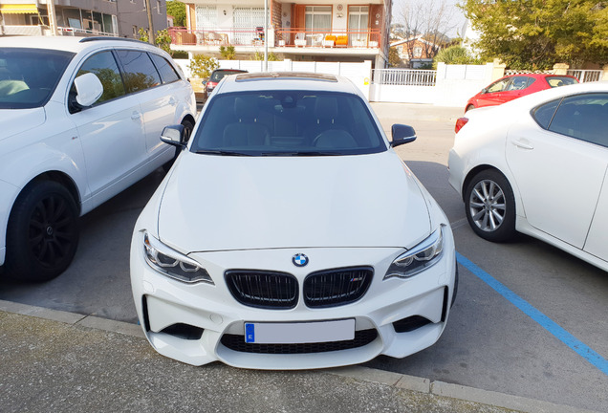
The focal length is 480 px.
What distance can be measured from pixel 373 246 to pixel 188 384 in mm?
1247

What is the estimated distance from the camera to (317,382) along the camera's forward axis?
8.51 ft

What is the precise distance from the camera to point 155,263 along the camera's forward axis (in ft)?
8.57

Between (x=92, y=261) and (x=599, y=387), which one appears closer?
(x=599, y=387)

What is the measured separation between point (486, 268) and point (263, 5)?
107 feet

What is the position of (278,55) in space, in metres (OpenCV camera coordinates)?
(-1.76, -10.43, 32.97)

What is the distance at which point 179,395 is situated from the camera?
2500mm

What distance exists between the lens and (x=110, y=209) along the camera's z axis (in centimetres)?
560

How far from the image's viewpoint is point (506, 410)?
2410 mm

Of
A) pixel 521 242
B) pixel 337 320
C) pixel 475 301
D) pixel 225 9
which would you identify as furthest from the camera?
pixel 225 9

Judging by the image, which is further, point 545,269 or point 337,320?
point 545,269

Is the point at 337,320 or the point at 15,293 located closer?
the point at 337,320

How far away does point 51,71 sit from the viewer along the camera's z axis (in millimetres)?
4281

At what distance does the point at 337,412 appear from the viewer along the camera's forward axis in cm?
239

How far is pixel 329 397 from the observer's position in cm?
249

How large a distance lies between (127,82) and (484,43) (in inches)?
968

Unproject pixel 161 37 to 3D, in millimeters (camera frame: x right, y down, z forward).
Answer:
(-10971, -12952, 36531)

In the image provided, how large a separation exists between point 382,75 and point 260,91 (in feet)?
71.0

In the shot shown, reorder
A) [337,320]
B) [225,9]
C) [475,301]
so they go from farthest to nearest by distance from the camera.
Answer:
[225,9]
[475,301]
[337,320]

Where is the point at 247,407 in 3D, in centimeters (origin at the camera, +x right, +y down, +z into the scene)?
(-29, 102, 241)

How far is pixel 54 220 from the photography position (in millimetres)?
3791

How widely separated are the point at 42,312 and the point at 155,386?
3.97 feet

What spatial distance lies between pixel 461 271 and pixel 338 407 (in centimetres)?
211
